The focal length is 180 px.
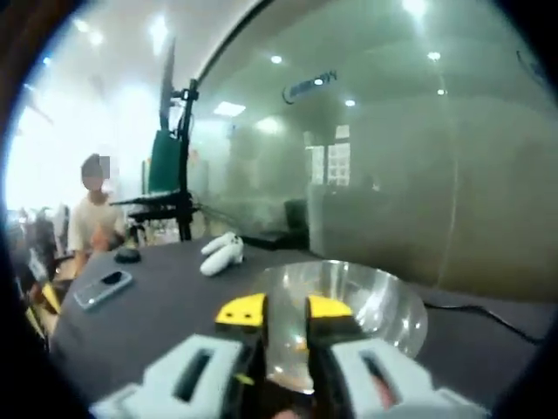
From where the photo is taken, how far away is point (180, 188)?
0.73m

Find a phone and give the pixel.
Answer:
(103, 288)

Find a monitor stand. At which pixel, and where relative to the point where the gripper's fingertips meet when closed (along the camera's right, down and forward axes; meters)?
(185,208), offset (-0.475, -0.066, 0.618)

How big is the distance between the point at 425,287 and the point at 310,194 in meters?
0.42

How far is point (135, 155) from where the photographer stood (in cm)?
273.4

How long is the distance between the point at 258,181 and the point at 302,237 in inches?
12.67

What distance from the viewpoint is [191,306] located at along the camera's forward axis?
0.26 m

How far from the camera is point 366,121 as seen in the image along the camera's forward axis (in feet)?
1.25

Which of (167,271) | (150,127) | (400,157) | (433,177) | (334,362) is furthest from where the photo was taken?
(150,127)

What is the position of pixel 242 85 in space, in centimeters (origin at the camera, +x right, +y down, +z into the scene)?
(-23.9, -67.9, 80.2)

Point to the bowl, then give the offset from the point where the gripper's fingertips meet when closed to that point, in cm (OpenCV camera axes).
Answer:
[375, 301], offset (9.8, 5.8, 6.0)

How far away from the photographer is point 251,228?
0.87 meters

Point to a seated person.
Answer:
[91, 218]

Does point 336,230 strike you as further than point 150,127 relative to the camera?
No

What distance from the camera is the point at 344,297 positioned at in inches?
8.47

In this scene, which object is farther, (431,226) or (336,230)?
(336,230)

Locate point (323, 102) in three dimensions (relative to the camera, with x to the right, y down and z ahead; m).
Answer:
(0.106, -0.319, 0.466)

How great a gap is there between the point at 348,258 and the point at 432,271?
9.48 inches

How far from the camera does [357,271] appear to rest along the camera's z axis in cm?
22.8

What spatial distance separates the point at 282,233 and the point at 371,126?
17.98 inches

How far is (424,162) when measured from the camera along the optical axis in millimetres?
290
